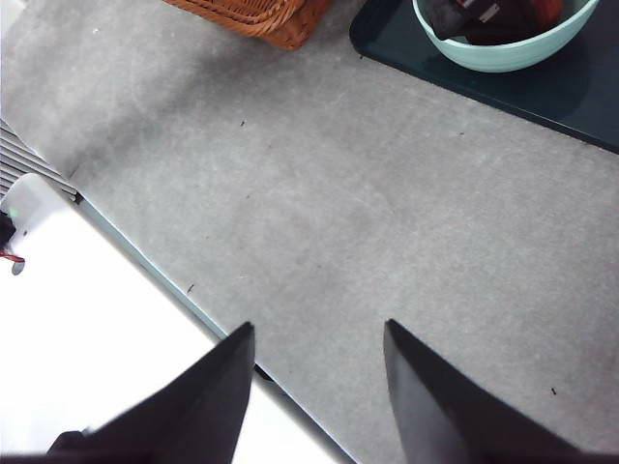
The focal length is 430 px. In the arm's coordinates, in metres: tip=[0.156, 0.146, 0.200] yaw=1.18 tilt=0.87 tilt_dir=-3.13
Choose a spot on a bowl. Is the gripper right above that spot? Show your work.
Bowl: at (503, 53)
Going straight down, the gripper lands at: (435, 384)
Offset right in the image ≈ 0.070 m
Offset up in the image ≈ 0.190 m
Image right, in the arm's axes = (cos(yaw), sin(yaw)) = (cos(1.18), sin(1.18)) = (0.381, 0.925)
Image up, in the arm's axes = (-sin(yaw), cos(yaw)) = (-0.925, 0.381)
Move = offset right × image right + offset up × image up = 0.070 × (0.381, 0.925) + 0.190 × (-0.925, 0.381) = (-0.149, 0.137) m
Goal = tip + move = (0.156, 0.146) + (-0.149, 0.137) = (0.007, 0.283) m
Length of the move = √((-0.149)² + 0.137²) = 0.202 m
Lined up (within 0.02 m)? 0.202 ≥ 0.02, so no
